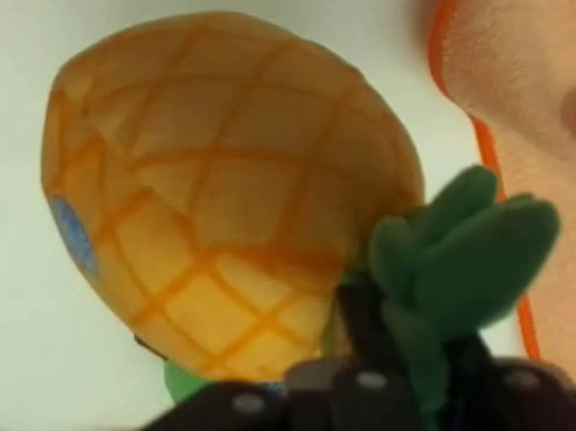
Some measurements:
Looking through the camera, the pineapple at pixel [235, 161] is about seventeen centimetres away.
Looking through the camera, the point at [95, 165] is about eighteen centimetres away.
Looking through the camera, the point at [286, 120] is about eighteen centimetres away.
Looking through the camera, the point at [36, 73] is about thirty centimetres away.
